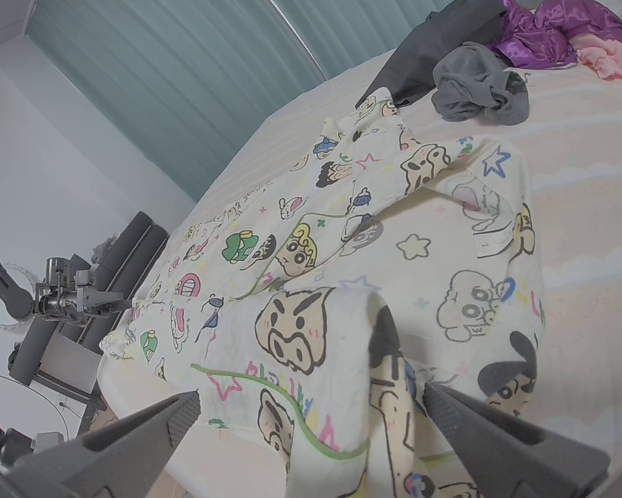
Need depth of the spot at (242,441) from the camera. Report lengths in mm. Format: JSON
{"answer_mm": 115}
Compare the spot at (235,270) with the spot at (197,163): which one is closer to the camera? Format: JSON
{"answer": "spot at (235,270)"}
Give an estimate of the distance between the spot at (242,441) and the spot at (197,163). Report lengths in mm. Format: JSON
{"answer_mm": 2272}
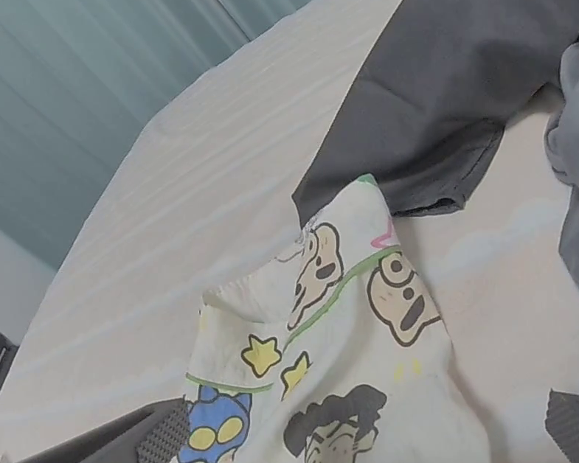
Need depth of the spot at (131,74) from the camera. Report lengths in mm. Format: JSON
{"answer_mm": 1324}
Compare the spot at (110,253) with the spot at (286,49): which one is closer to the camera? Format: JSON
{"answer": "spot at (110,253)"}
Give an estimate of the distance between the spot at (131,74) and the spot at (66,58). Report lengths in mm. Format: JSON
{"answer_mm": 278}
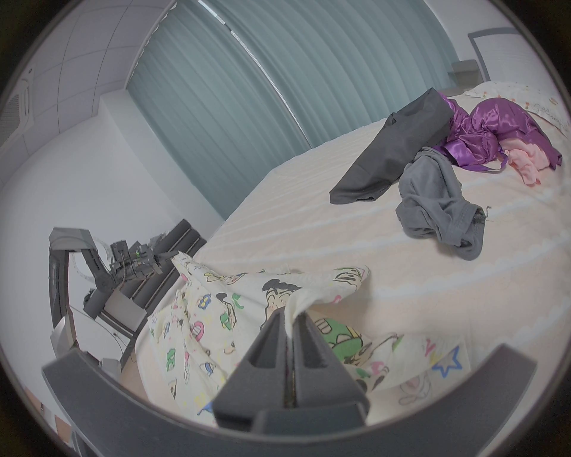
Need depth of the spot at (205,155) from the camera. Report lengths in mm. Format: JSON
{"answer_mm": 1669}
Compare the spot at (206,164) with the spot at (293,106): which one is closer to the camera? Format: JSON
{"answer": "spot at (293,106)"}
Give an estimate of the distance between the spot at (183,234) and the spot at (293,106). Report lengths in mm. Format: JSON
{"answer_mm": 1896}
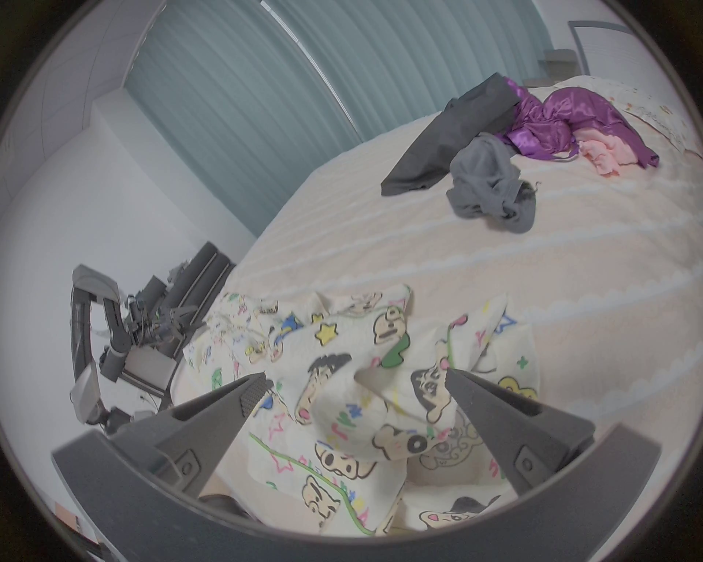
Need depth of the spot at (209,197) from the camera. Report lengths in mm. Format: JSON
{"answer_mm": 1713}
Compare the spot at (358,160) with the spot at (333,188): which one is closer to the camera? Format: JSON
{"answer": "spot at (333,188)"}
Give an estimate of the distance between the spot at (204,158) and the spot at (312,218). Report lengths in mm. Format: JSON
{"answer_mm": 1978}
